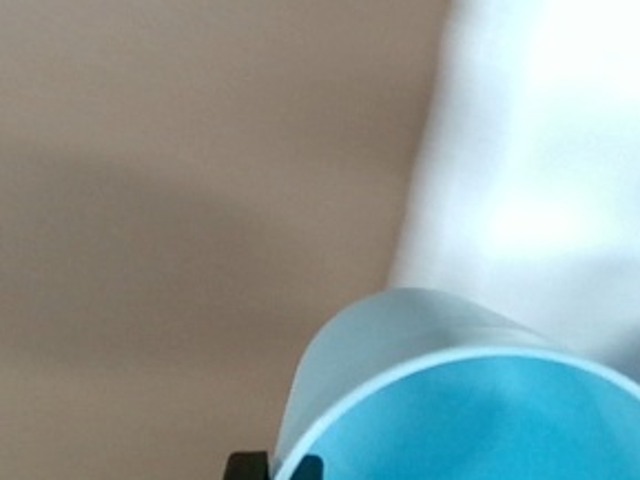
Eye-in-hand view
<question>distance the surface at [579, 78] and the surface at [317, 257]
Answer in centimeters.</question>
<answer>I get 10.4 cm.</answer>
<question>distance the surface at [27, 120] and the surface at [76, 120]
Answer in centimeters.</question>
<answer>I get 1.6 cm.</answer>
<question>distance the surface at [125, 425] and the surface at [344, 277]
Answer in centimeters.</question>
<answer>I get 9.3 cm.</answer>
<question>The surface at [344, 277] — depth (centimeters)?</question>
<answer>Estimated at 29.1 cm.</answer>
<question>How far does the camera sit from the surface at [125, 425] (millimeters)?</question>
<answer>Maybe 302 mm.</answer>
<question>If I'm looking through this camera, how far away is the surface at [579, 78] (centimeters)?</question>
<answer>The camera is 27.6 cm from the surface at [579, 78].</answer>
